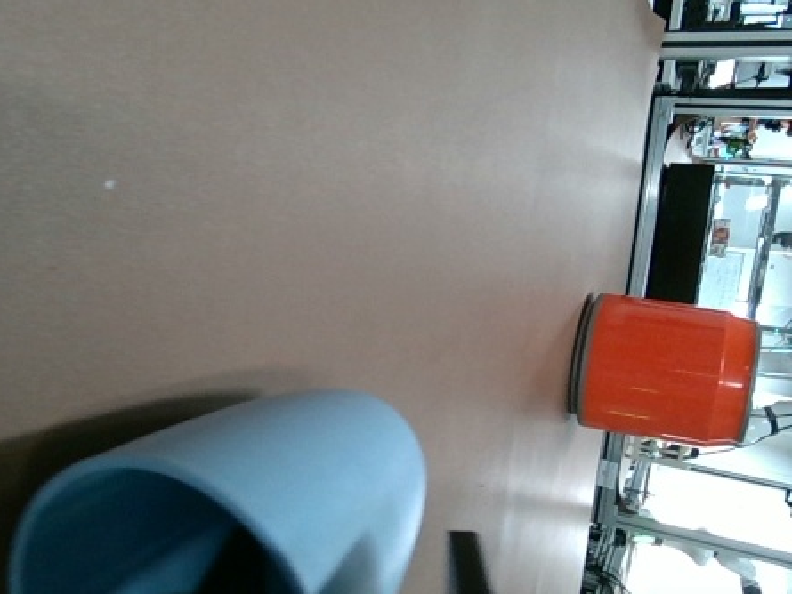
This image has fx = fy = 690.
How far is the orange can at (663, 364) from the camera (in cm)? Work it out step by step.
True span ≈ 16.5 cm
Opposite edges: (653, 436), (673, 302)
Span in pixels = sqrt((673 - 653)^2 + (436 - 302)^2) = 135 px
Distance = focal length * true span / span in pixels = 690 * 16.5 / 135 = 84.3 cm
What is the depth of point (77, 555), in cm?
15.0
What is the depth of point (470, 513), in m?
0.501
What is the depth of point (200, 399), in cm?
20.3
